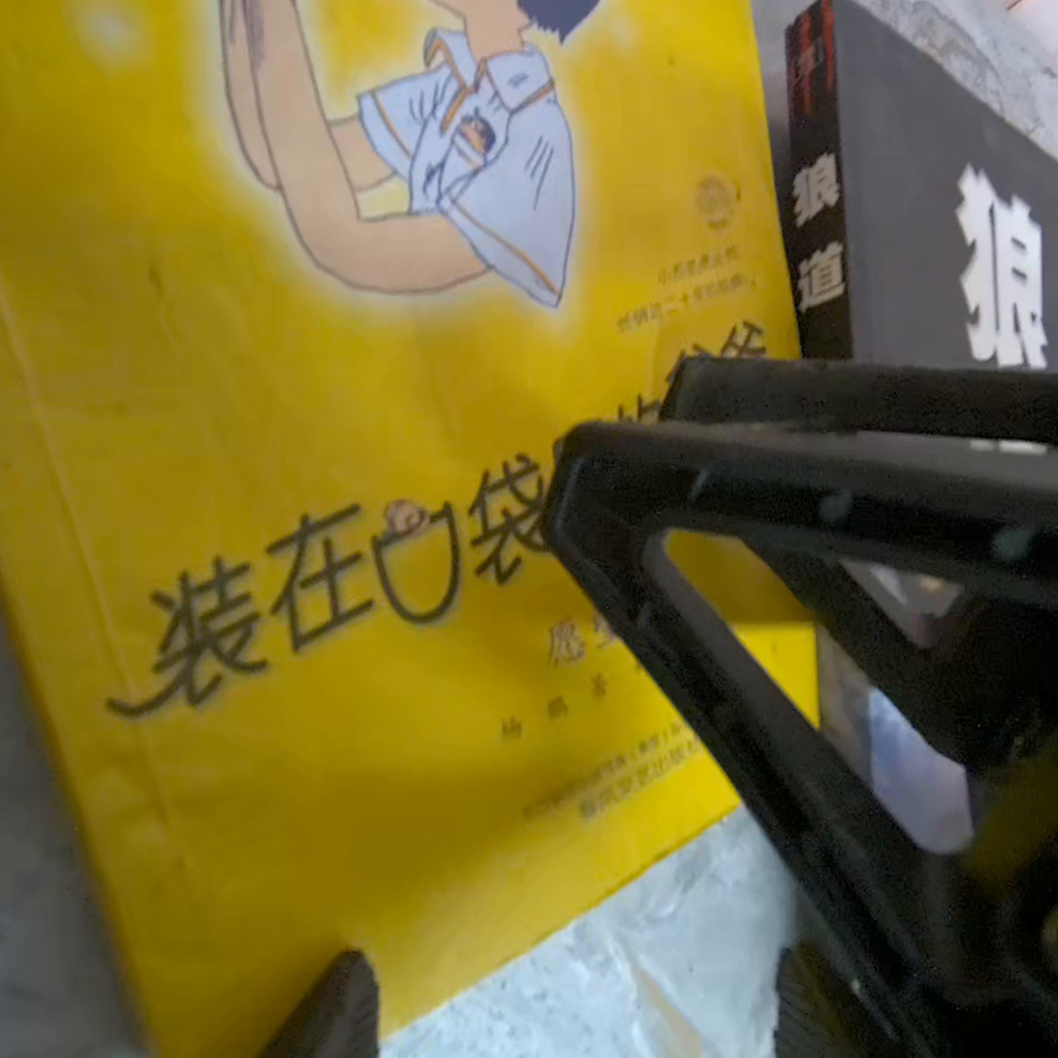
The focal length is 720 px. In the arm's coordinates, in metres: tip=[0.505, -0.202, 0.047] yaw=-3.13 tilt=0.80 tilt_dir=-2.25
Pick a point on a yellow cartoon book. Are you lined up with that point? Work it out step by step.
Yellow cartoon book: at (318, 191)
Spot straight below the gripper: (486, 913)
Error right in the picture ~ -0.032 m
Error up in the picture ~ 0.102 m
Picture right, in the arm's axes = (cos(yaw), sin(yaw)) = (cos(-3.13), sin(-3.13)) = (-1.000, -0.012)
Picture up, in the arm's axes = (-sin(yaw), cos(yaw)) = (0.012, -1.000)
Move = error right * picture right + error up * picture up = -0.032 * (-1.000, -0.012) + 0.102 * (0.012, -1.000) = (0.033, -0.102) m
New position = tip + move = (0.505, -0.202) + (0.033, -0.102) = (0.538, -0.304) m
Distance to move = sqrt(0.033**2 + (-0.102)**2) = 0.107 m
Lined up (within 0.02 m)? 0.107 >= 0.02, so no
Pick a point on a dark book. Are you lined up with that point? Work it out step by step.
Dark book: at (948, 240)
Spot straight below the gripper: (486, 913)
Error right in the picture ~ 0.111 m
Error up in the picture ~ 0.133 m
Picture right, in the arm's axes = (cos(yaw), sin(yaw)) = (cos(-3.13), sin(-3.13)) = (-1.000, -0.012)
Picture up, in the arm's axes = (-sin(yaw), cos(yaw)) = (0.012, -1.000)
Move = error right * picture right + error up * picture up = 0.111 * (-1.000, -0.012) + 0.133 * (0.012, -1.000) = (-0.109, -0.134) m
New position = tip + move = (0.505, -0.202) + (-0.109, -0.134) = (0.396, -0.336) m
Distance to move = sqrt((-0.109)**2 + (-0.134)**2) = 0.173 m
Lined up (within 0.02 m)? 0.173 >= 0.02, so no
